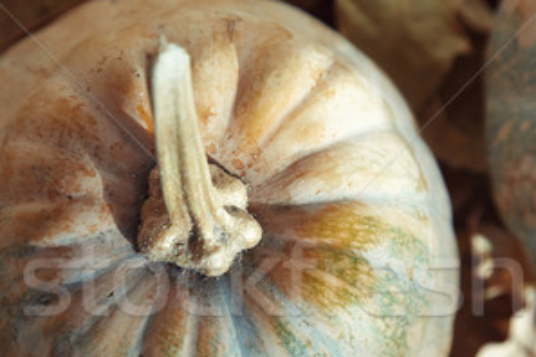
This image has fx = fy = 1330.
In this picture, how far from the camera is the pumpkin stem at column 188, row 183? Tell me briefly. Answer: Around 15.2 inches.
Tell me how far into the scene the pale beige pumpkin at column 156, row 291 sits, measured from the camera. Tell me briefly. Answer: About 16.6 inches.
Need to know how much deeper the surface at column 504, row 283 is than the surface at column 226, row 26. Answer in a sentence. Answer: Depth difference is 5.0 inches.
